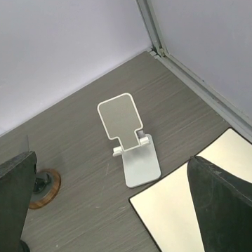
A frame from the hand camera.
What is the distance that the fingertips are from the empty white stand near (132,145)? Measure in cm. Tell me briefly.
33.0 cm from the fingertips.
